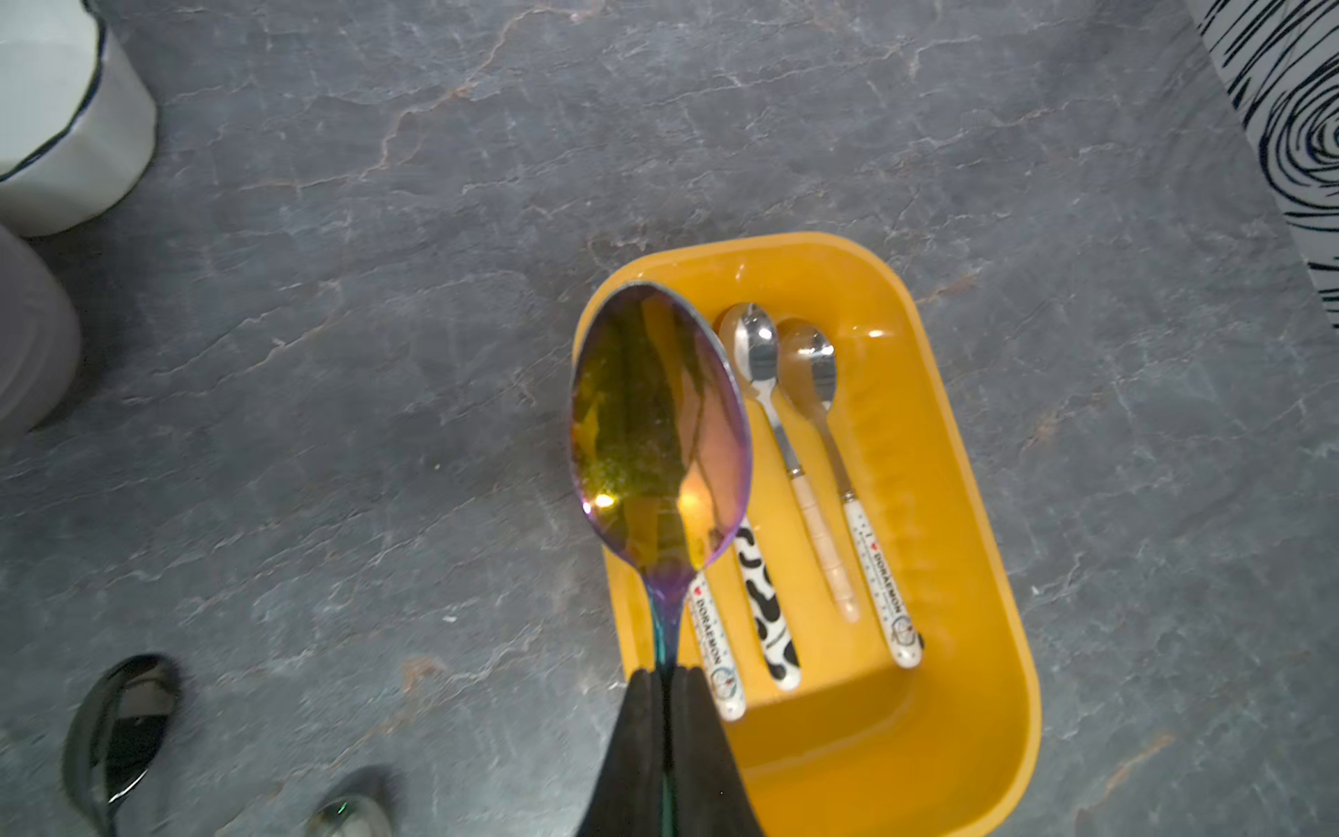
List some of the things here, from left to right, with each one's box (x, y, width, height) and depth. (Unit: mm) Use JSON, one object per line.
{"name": "yellow plastic tray", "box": [577, 233, 464, 604], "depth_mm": 232}
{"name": "small spoon with patterned handle", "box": [688, 573, 58, 148], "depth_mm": 229}
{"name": "silver spoon", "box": [718, 303, 140, 319], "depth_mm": 256}
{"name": "small spoon with patterned handle", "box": [734, 518, 67, 173], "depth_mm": 231}
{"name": "silver spoon", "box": [780, 319, 143, 349], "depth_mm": 260}

